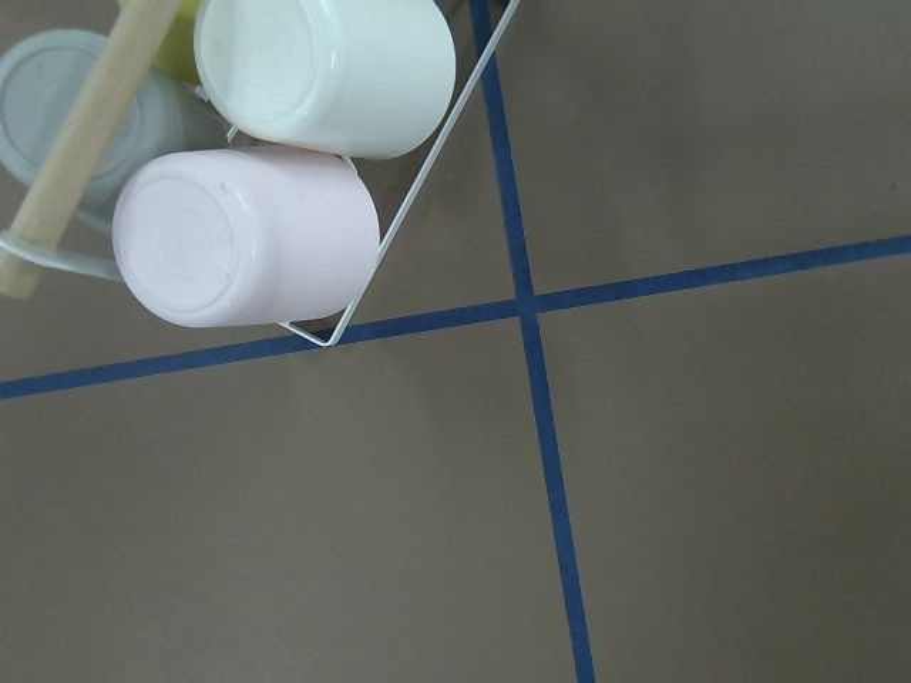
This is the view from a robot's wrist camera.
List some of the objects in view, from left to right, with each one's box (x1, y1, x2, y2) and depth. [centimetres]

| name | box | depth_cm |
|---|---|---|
| white wire mug rack | [0, 0, 521, 347] | 21.1 |
| white mug | [114, 147, 380, 327] | 21.2 |
| white mug | [195, 0, 456, 158] | 23.1 |

